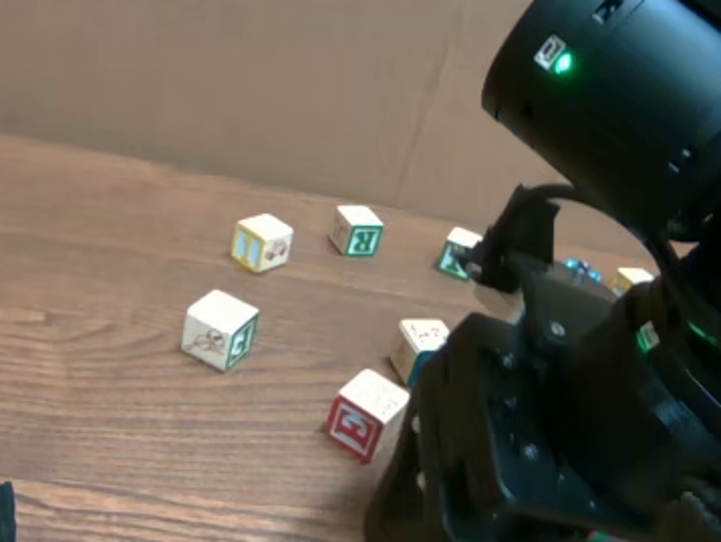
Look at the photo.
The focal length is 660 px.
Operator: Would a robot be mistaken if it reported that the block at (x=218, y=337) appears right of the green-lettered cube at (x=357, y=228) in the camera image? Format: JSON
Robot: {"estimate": "yes"}
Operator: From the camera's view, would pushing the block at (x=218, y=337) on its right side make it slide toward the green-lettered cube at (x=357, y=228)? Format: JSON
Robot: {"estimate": "no"}
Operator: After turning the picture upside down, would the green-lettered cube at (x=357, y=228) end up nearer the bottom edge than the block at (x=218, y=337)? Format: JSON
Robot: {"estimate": "yes"}
